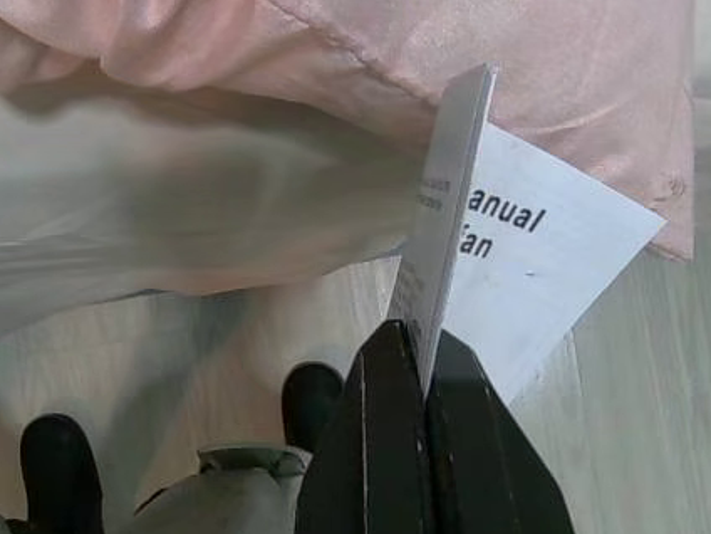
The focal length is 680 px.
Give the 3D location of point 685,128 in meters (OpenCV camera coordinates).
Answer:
(0.082, -0.035, 0.168)

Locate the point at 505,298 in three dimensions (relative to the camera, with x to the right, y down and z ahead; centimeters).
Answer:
(3.0, 0.6, 13.5)

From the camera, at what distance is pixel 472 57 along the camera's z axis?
0.145 meters

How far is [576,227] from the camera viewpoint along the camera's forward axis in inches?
5.24

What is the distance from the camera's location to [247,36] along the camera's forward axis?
0.148 meters

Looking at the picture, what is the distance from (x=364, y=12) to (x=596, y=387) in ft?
2.109

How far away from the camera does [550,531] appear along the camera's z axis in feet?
0.224

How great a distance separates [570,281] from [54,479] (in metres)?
0.621

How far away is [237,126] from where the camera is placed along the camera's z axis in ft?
0.773

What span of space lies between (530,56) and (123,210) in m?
0.182

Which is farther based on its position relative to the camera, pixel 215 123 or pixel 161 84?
pixel 215 123

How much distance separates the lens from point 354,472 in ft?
0.243

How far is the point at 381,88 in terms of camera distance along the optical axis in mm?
157

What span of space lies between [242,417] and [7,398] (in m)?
0.232

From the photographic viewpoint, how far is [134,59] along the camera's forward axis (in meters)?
0.156

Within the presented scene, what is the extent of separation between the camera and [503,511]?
6.9 cm

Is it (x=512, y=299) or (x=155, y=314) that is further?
(x=155, y=314)

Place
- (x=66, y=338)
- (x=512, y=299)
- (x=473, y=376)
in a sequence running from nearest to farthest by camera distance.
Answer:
(x=473, y=376) < (x=512, y=299) < (x=66, y=338)

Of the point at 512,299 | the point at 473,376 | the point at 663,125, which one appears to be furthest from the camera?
the point at 663,125

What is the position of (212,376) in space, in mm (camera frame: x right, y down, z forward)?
(-141, 107, 662)

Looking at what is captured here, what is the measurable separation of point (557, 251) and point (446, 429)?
68 millimetres

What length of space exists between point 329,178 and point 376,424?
0.620 feet
